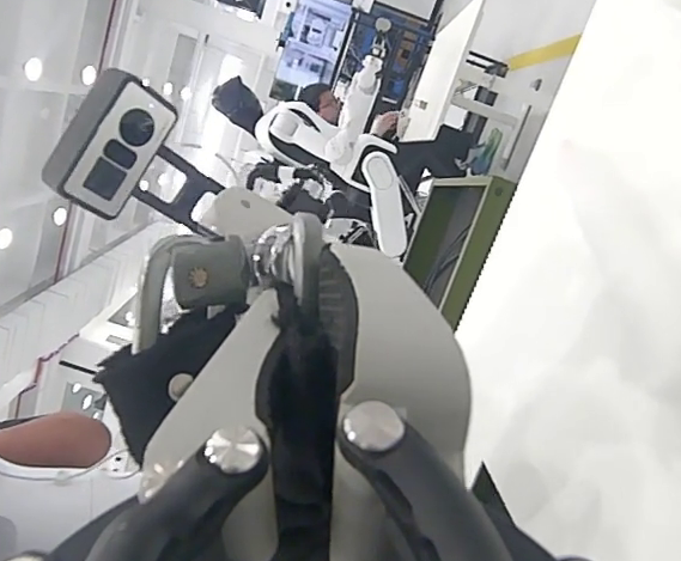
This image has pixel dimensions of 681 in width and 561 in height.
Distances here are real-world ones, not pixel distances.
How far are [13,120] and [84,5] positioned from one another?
1.358 metres

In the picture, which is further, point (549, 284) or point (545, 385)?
point (549, 284)

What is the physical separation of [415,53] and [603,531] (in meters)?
4.235

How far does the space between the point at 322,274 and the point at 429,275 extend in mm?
967

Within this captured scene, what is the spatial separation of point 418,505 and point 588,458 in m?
0.356

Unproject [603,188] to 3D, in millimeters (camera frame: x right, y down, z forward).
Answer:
(181, -63, 405)

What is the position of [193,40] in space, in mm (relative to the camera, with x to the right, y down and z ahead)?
(-1491, -2449, 5817)

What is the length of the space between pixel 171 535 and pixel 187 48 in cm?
642.3

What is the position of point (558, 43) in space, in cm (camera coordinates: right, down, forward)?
(103.5, -112.1, 279.4)

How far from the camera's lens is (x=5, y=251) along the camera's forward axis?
17.026ft

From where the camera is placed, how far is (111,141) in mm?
260

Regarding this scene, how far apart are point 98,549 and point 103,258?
644.3 cm

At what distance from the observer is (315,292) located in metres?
0.122

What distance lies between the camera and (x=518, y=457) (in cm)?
46.8

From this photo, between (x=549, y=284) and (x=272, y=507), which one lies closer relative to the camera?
(x=272, y=507)

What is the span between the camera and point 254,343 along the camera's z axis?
0.363 feet

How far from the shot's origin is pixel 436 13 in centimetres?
534.0

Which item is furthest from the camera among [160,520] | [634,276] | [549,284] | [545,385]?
[549,284]

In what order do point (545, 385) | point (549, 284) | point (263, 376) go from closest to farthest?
point (263, 376) < point (545, 385) < point (549, 284)

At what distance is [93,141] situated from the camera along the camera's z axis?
25.6 cm

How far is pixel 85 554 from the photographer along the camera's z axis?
0.076 metres

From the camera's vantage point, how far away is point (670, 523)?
300 mm

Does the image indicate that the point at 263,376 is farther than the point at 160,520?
Yes
